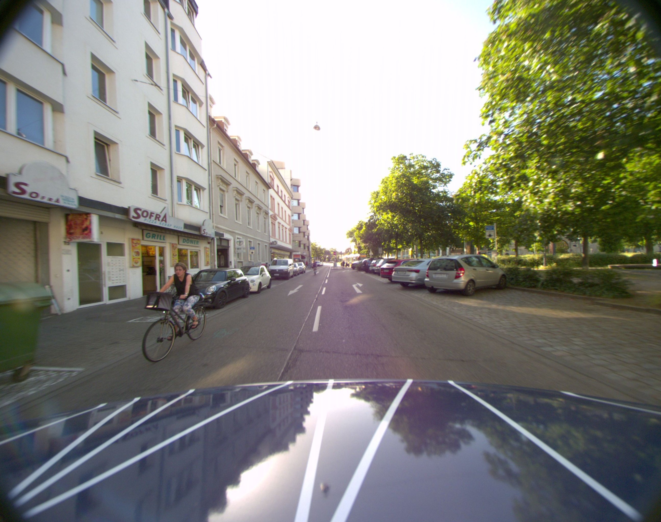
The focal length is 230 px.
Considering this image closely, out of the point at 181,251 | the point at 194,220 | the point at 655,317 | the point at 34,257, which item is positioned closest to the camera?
the point at 655,317

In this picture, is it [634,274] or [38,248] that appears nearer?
[38,248]

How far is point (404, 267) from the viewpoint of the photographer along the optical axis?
39.4ft

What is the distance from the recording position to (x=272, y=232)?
33.8m

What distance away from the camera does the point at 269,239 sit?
1235 inches

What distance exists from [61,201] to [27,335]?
498 centimetres

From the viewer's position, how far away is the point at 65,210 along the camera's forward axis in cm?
642

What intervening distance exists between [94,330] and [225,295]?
11.6 feet

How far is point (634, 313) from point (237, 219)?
23.2 m

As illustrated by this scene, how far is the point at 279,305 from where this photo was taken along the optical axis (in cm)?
935

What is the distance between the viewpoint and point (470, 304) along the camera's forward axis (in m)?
8.08

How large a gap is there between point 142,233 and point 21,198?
5001 mm

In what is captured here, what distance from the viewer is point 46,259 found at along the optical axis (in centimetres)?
720

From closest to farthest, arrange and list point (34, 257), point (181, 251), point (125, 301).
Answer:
point (34, 257) < point (125, 301) < point (181, 251)

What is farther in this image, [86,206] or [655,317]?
[86,206]

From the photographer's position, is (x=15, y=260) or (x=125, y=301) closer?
(x=15, y=260)

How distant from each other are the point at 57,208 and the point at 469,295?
1291 centimetres

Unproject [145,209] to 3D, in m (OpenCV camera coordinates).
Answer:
(-8.36, -2.45, 10.44)

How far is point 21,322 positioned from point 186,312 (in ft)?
6.55

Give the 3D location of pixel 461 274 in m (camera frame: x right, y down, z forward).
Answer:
(4.82, 0.41, 8.64)

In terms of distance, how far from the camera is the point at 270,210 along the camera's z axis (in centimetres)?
3230

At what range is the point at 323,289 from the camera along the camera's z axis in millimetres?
13966

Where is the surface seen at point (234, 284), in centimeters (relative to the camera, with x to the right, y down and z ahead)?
(-403, 87, 960)
